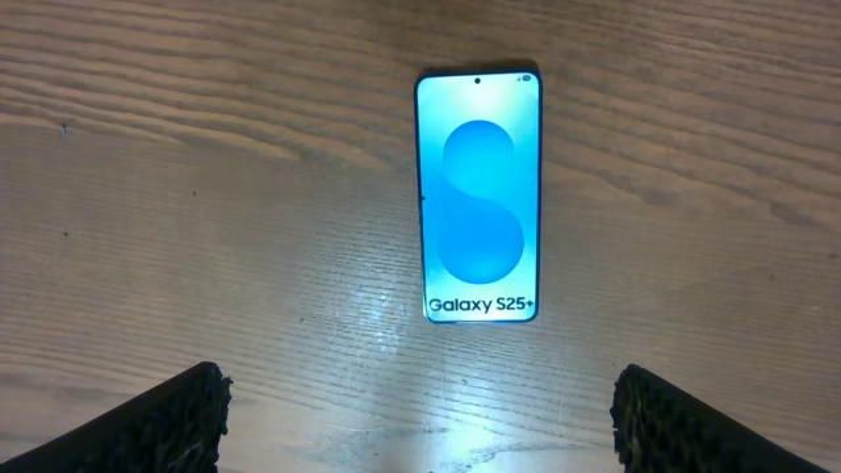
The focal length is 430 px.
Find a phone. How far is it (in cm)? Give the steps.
Location: (477, 107)
Endpoints: (478, 71), (478, 321)
Span in pixels = 321 - 71 = 250 px
True span ~ 15.7 cm
Distance from the camera = focal length * true span / span in pixels = 430 * 15.7 / 250 = 27.0 cm
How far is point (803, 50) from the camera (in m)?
0.249
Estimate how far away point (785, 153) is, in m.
0.262
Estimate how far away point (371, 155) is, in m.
0.273
